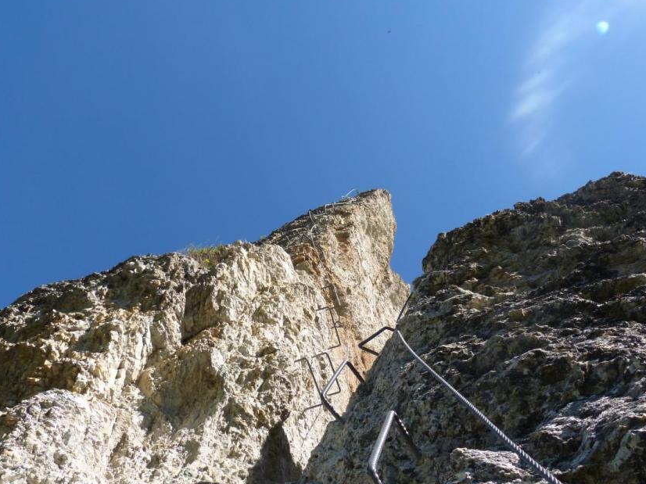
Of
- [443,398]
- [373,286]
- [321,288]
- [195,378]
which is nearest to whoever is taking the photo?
[443,398]

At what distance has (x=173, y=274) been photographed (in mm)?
11583

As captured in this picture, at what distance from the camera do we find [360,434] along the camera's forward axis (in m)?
5.24

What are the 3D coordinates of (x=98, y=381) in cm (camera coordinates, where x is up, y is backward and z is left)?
(-200, -847, 324)

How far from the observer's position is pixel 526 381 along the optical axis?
442 centimetres

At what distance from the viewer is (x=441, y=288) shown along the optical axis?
7.22 meters

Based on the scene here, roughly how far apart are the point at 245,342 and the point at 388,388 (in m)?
5.21

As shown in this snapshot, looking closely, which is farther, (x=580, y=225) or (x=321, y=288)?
(x=321, y=288)

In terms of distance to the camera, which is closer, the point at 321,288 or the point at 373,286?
the point at 321,288

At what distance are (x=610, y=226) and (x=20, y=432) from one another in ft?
24.0

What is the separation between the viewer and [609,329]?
468 cm

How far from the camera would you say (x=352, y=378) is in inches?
515

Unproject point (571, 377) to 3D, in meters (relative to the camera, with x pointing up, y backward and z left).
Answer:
(-0.96, -4.19, -1.76)

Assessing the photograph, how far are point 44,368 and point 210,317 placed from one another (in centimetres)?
314

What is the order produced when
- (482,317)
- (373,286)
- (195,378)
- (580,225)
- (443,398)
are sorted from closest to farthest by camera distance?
(443,398), (482,317), (580,225), (195,378), (373,286)

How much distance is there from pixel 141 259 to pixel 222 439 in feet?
16.0

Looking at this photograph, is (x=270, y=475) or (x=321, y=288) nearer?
(x=270, y=475)

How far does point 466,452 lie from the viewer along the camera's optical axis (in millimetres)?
3749

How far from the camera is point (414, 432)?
4640 mm

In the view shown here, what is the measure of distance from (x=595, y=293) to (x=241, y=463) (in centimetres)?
516

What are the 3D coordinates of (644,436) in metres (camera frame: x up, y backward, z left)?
(-1.01, -3.08, -1.67)

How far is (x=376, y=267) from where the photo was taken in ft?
64.5

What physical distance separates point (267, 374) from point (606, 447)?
7007 mm
